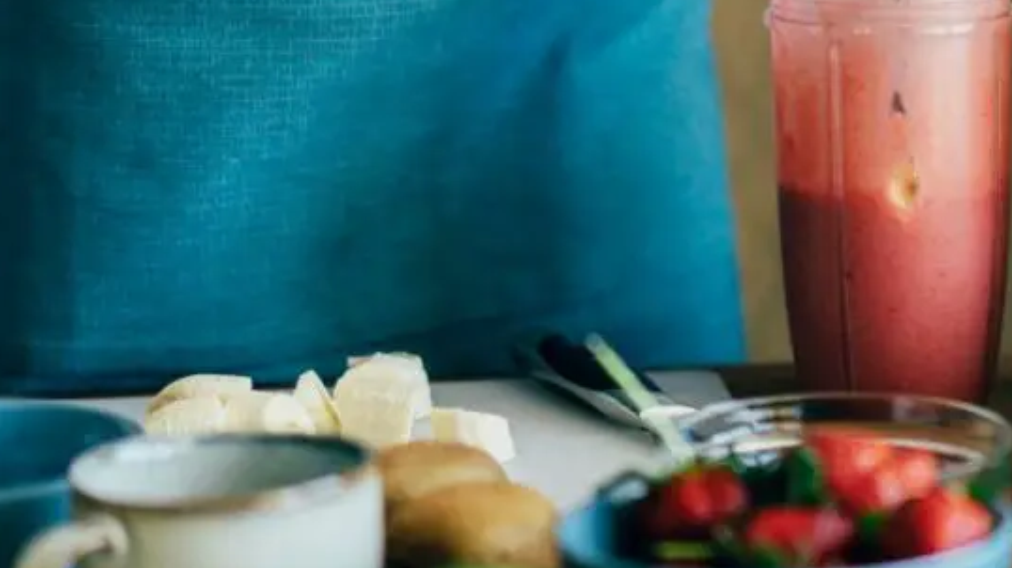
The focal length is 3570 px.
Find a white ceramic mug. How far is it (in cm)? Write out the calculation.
Position in the image: (219, 546)
Opposite edges: (29, 546), (380, 546)
Apparent span = 380 - 29 = 351 px
Actual span ≈ 11.2 cm
Depth = focal length × actual span / apparent span = 3570 × 11.2 / 351 = 113.9 cm
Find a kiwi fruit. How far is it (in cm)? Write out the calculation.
Position in the image: (474, 529)
Opposite edges: (388, 533), (555, 525)
Apparent span = √((555 - 388)² + (533 - 525)²) = 167 px
Actual span ≈ 5.8 cm
Depth = focal length × actual span / apparent span = 3570 × 5.8 / 167 = 124.0 cm
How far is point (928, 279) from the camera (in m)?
1.59
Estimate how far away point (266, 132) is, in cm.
180.8
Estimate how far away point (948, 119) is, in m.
1.57
